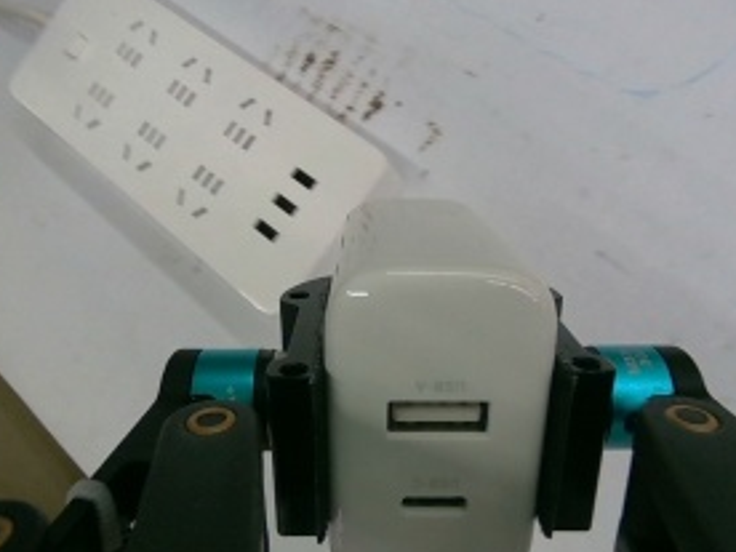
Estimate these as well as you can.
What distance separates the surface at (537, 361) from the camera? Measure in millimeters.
76
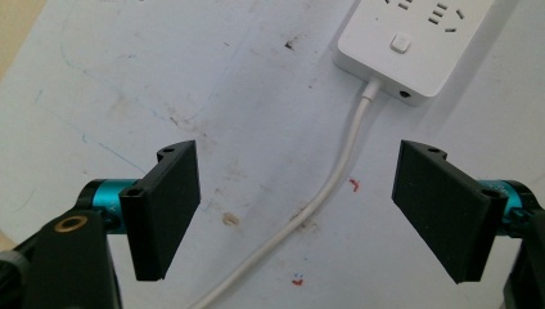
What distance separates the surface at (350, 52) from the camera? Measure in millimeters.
215
